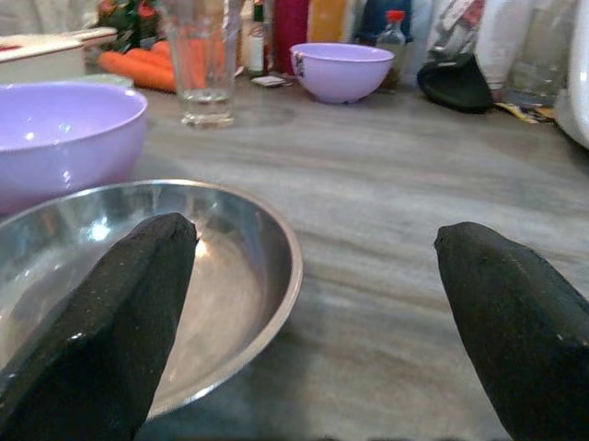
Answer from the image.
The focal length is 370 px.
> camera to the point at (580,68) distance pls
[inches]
roughly 12.6 in
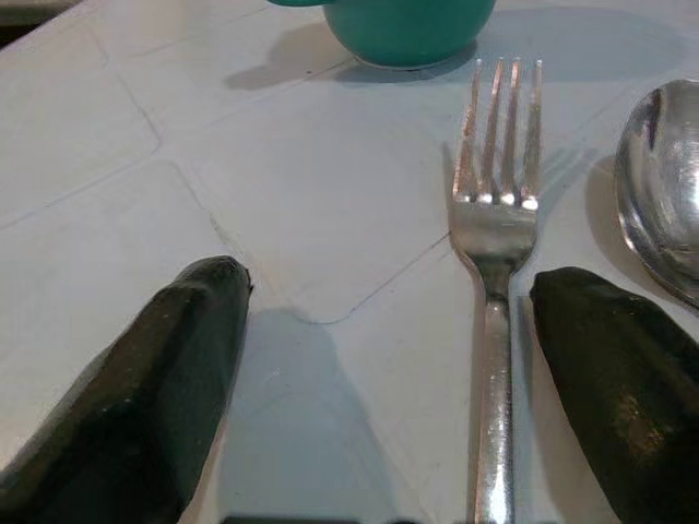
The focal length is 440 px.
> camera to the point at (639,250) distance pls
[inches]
roughly 4.3 in
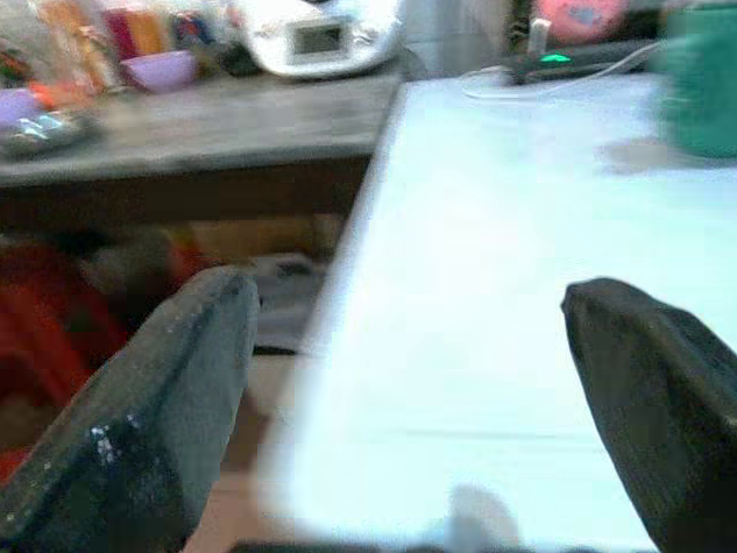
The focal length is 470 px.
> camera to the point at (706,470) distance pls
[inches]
roughly 2.4 in
